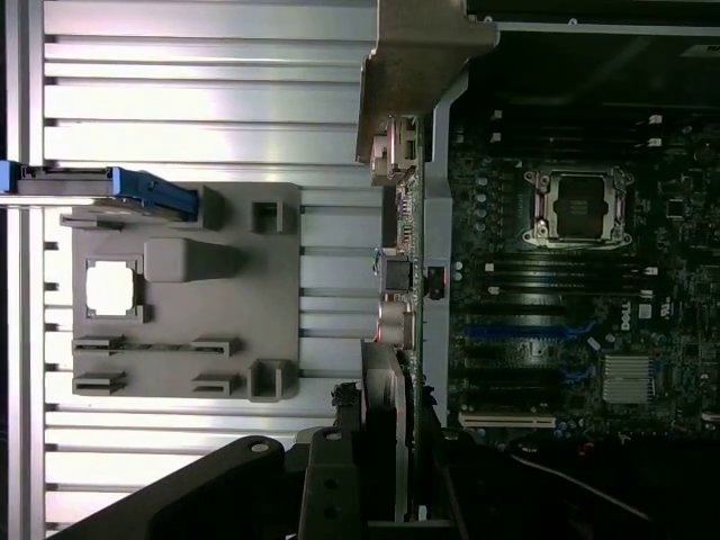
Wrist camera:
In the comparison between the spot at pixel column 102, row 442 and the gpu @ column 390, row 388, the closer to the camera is the gpu @ column 390, row 388.
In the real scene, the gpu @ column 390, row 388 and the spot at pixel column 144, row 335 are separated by 36.7 cm, point to point.
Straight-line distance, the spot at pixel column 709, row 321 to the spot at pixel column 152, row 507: 49.4 cm.
